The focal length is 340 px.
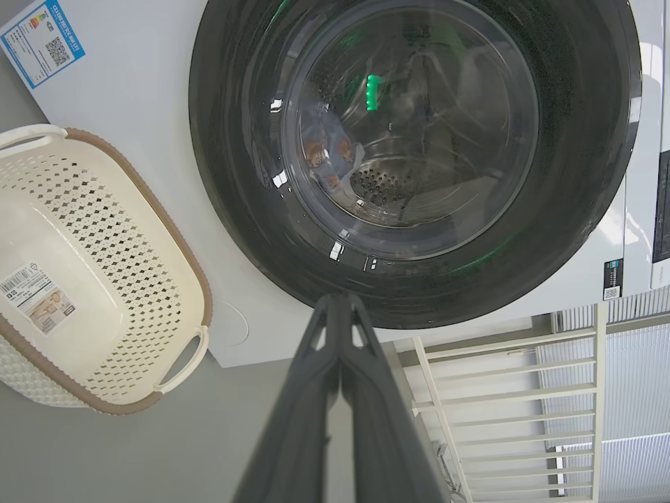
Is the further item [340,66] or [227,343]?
[227,343]

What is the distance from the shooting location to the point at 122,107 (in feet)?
1.38

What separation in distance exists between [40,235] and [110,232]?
0.08 meters

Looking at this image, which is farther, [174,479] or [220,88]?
[174,479]

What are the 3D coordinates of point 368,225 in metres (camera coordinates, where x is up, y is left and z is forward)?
(0.037, -0.048, 0.489)

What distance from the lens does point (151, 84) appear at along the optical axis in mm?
402

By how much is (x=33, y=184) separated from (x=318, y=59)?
14.47 inches

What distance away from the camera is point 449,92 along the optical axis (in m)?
0.40

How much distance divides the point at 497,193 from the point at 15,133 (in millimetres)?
494

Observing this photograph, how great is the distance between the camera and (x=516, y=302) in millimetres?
469

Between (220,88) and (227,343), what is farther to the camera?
(227,343)

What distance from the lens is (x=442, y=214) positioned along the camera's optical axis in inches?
17.85

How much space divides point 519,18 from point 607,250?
0.29 metres

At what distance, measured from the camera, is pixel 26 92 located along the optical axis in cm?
45.0

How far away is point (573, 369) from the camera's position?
143.5 cm

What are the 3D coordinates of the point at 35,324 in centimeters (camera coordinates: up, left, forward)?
(-8.6, 35.4, 40.5)

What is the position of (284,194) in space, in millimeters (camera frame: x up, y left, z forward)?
(70, 63, 426)

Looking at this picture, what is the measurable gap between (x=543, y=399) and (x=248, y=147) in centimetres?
168.1

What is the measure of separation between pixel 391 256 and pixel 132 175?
0.34m

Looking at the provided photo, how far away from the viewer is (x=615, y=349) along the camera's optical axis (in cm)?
136.1

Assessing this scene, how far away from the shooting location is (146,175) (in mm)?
466
